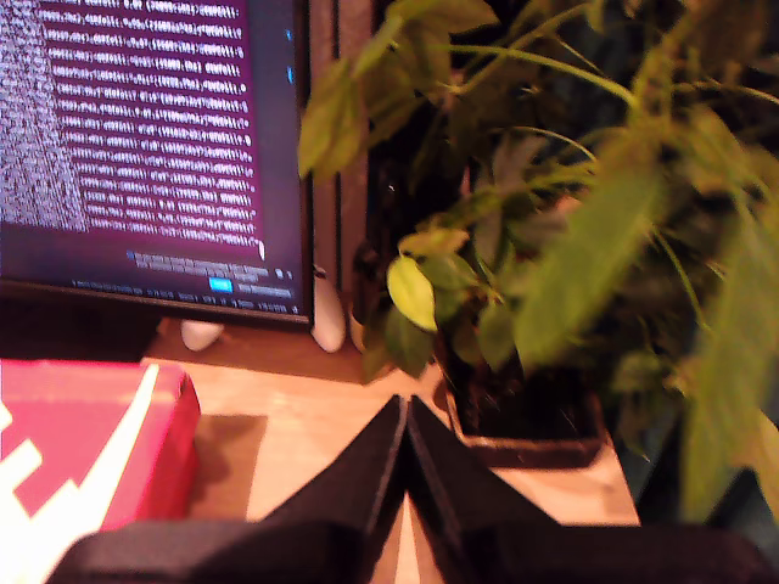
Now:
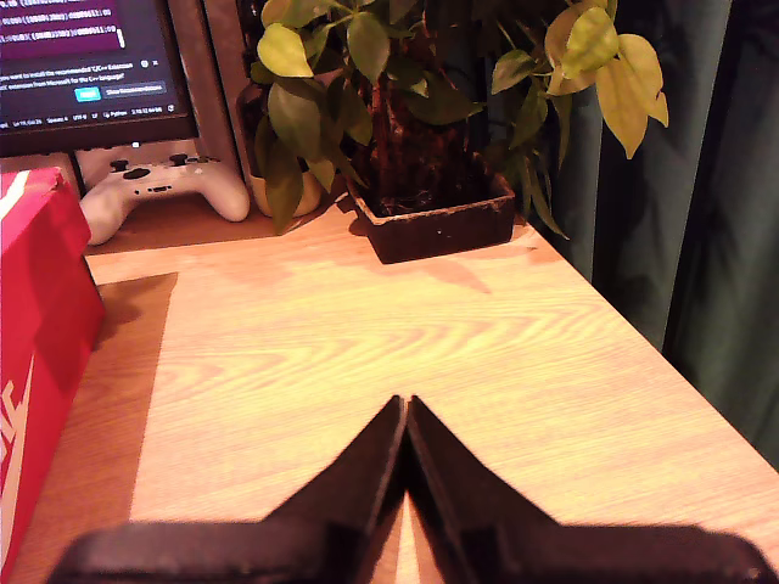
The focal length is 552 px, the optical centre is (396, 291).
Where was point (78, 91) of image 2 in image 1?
[212, 280]
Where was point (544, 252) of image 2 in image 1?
[619, 498]
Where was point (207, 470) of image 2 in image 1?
out of view
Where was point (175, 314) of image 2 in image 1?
[259, 484]
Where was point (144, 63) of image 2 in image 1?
[278, 272]
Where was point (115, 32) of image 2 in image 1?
[257, 243]
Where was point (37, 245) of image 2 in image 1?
[156, 481]
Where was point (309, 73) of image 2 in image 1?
[432, 325]
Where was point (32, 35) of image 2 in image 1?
[181, 231]
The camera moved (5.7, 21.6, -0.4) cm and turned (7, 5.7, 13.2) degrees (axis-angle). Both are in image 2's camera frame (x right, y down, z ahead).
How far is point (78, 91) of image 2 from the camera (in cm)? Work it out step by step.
In image 1: (212, 280)
Lens distortion: small
Without the rotation = (212, 280) rotated by (-7, -5.7, -13.2) degrees = (157, 399)
Disparity in y = 399 - 91 = 308 px
Pixels from centre = 399 - 291 = 108 px
Depth = (focal length × move down - pixels from centre × move ahead) / disparity = (552 × 21.6 - 108 × (-0.4)) / 308 = (11923.2 - (-43.2)) / 308 = 11966.4 / 308 = 38.9 cm
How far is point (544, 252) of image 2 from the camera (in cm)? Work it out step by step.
In image 1: (619, 498)
Lens distortion: small
Without the rotation = (619, 498) rotated by (-7, -5.7, -13.2) degrees = (616, 516)
Disparity in y = 516 - 252 = 264 px
Pixels from centre = 516 - 291 = 225 px
Depth = (focal length × move down - pixels from centre × move ahead) / disparity = (552 × 21.6 - 225 × (-0.4)) / 264 = (11923.2 - (-90)) / 264 = 12013.2 / 264 = 45.5 cm
